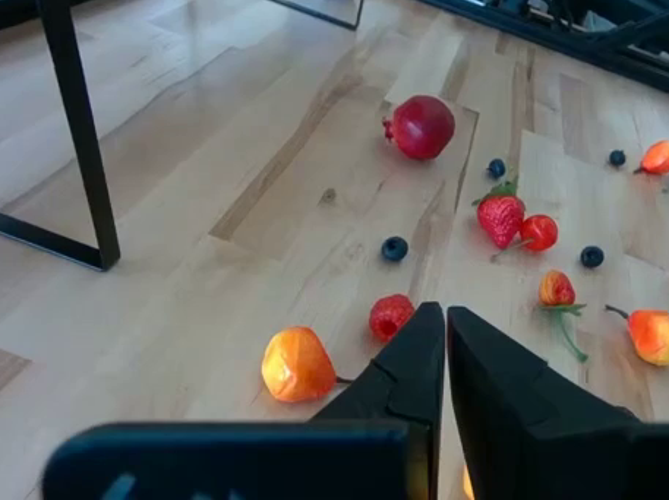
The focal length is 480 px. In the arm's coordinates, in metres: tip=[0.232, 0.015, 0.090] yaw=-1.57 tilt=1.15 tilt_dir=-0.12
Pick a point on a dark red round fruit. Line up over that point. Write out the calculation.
Dark red round fruit: at (422, 127)
Spot straight below the gripper: (349, 499)
Offset right in the image ≈ 0.030 m
Offset up in the image ≈ 0.253 m
Image right, in the arm's axes = (cos(yaw), sin(yaw)) = (cos(-1.57), sin(-1.57)) = (0.001, -1.000)
Image up, in the arm's axes = (-sin(yaw), cos(yaw)) = (1.000, 0.001)
Move = offset right * image right + offset up * image up = 0.030 * (0.001, -1.000) + 0.253 * (1.000, 0.001) = (0.253, -0.030) m
Target = tip + move = (0.232, 0.015) + (0.253, -0.030) = (0.485, -0.015) m
Distance to move = sqrt(0.253^2 + (-0.030)^2) = 0.255 m
Lined up before the move (within 0.02 m)? 0.255 >= 0.02, so no
